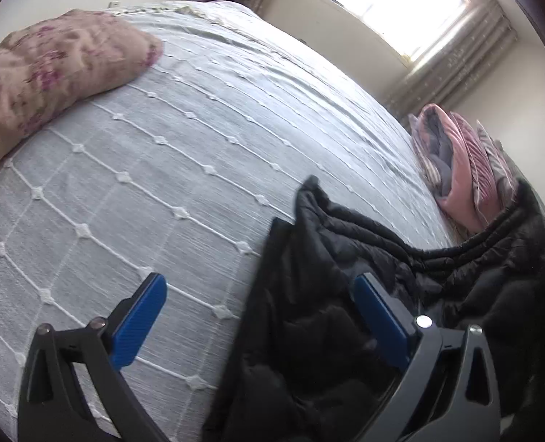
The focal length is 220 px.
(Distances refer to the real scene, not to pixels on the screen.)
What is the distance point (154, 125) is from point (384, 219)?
0.45 metres

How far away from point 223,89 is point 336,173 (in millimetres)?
258

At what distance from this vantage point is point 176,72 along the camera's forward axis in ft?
0.99

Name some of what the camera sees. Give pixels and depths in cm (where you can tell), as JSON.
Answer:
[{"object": "floral cushion", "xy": [50, 79]}, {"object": "black quilted puffer jacket", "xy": [325, 310]}, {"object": "grey bedspread", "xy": [158, 173], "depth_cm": 20.9}]

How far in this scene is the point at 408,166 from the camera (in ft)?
2.55

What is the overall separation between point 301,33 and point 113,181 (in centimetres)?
243.0

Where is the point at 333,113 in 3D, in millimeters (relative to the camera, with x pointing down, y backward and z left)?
(-301, -562, -175)

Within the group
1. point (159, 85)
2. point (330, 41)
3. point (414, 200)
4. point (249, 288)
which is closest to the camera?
point (249, 288)

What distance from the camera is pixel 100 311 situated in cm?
12.5

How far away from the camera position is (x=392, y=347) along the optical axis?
0.203ft

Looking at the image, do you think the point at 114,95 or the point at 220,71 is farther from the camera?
the point at 220,71

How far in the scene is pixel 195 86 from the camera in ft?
1.00

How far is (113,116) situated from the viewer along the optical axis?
201 millimetres

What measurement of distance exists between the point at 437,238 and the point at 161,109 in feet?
2.71

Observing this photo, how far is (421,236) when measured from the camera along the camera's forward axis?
0.53m

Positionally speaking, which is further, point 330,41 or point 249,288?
point 330,41

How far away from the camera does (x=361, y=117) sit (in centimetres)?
71.4

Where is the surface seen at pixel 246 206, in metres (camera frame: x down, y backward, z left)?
(-0.016, -0.251, 0.029)
